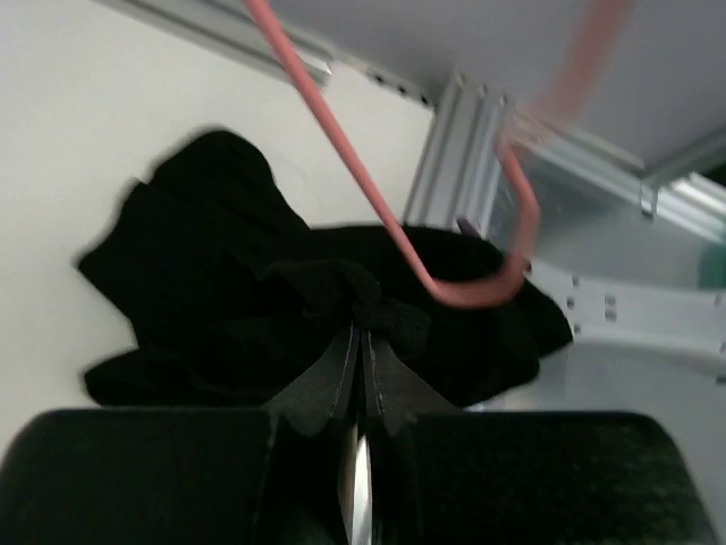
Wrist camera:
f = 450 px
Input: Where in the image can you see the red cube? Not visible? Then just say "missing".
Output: missing
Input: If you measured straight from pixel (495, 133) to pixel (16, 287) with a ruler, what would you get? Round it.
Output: 50 cm
